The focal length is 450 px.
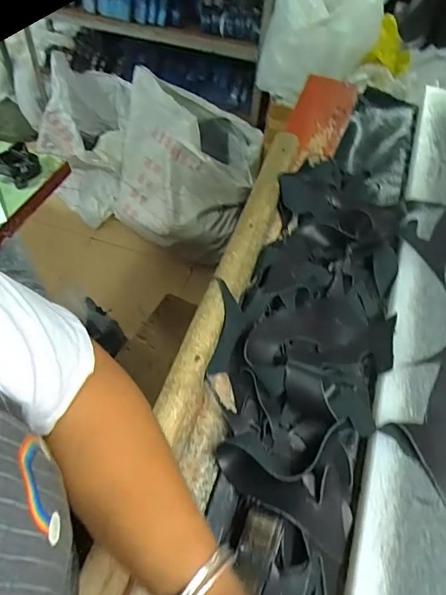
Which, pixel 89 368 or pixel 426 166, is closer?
pixel 89 368

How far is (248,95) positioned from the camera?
5.500ft

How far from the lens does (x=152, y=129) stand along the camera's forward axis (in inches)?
62.83

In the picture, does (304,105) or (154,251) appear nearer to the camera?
(304,105)

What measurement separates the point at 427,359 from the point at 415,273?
0.148 meters

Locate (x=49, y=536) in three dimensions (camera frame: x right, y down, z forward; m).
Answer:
(-0.096, 0.133, 0.252)

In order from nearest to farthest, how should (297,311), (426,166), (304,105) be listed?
(297,311), (426,166), (304,105)

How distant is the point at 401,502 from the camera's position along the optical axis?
0.444 metres

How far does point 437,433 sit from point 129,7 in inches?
63.85

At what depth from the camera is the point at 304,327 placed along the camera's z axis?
563 mm

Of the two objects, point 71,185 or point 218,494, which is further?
point 71,185

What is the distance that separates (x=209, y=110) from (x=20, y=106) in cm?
88.4

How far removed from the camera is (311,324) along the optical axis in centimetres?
59.5

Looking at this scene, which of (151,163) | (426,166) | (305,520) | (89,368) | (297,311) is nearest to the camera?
(89,368)

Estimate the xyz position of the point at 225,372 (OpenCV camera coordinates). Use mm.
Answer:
(2, 89, 535)

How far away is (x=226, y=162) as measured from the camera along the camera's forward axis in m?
1.653

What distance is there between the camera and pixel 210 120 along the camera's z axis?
5.472 feet

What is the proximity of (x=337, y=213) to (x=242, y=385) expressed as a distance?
32.9 cm

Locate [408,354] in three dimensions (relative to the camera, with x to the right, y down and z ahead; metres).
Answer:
(0.224, 0.069, 0.549)

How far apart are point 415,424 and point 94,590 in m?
0.355

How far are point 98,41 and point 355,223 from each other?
141.3 cm

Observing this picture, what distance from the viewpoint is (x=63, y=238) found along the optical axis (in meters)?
1.903

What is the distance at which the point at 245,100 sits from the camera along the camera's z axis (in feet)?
5.619
